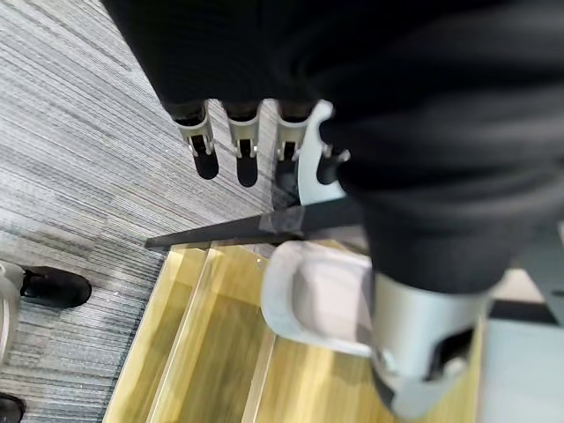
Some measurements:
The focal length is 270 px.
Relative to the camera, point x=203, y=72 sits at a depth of 0.070 m.
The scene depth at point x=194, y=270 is 0.540 m.
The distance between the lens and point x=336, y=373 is 0.303 m.
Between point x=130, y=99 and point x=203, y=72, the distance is 0.650 m.
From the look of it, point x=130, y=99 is 0.586 m from the camera.
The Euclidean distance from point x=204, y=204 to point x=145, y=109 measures 0.240 m.
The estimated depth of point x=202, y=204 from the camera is 0.668 m.
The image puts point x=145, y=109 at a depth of 0.603 m.
